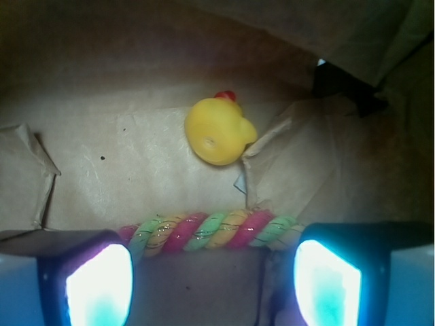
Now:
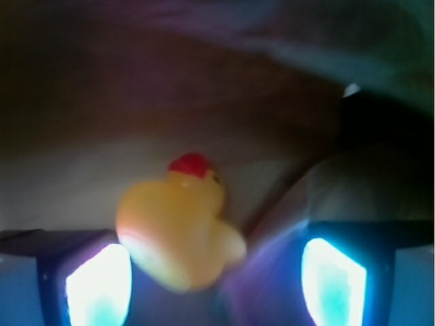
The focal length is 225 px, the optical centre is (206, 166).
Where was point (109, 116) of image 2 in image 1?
[172, 69]
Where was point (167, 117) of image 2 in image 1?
[207, 73]
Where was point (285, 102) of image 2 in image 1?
[280, 68]
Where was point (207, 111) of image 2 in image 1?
[232, 71]
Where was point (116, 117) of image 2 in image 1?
[176, 71]
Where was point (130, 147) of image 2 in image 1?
[184, 89]
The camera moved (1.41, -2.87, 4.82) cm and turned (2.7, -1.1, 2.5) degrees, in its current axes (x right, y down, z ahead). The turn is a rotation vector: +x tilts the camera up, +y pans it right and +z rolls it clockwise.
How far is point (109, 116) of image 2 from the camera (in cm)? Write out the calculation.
Same point in image 1: (172, 69)
Lens distortion: small
With the camera's turn undone = (172, 69) rotated by (-2.7, 1.1, -2.5) degrees = (173, 83)
Shift in x = 173 − 109 = 64 px
Pixels from centre = 173 − 206 = -33 px
Depth = (focal length × move right − pixels from centre × move ahead) ÷ shift = (225 × 1.41 − (-33) × 4.82) ÷ 64 = (317.25 − (-159.06)) ÷ 64 = 476.31 ÷ 64 = 7.4 cm
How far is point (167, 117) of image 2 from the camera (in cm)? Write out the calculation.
Same point in image 1: (207, 73)
Lens distortion: small
With the camera's turn undone = (207, 73) rotated by (-2.7, 1.1, -2.5) degrees = (208, 85)
Shift in x = 208 − 167 = 41 px
Pixels from centre = 208 − 206 = 2 px
Depth = (focal length × move right − pixels from centre × move ahead) ÷ shift = (225 × 1.41 − 2 × 4.82) ÷ 41 = (317.25 − 9.64) ÷ 41 = 307.61 ÷ 41 = 7.5 cm
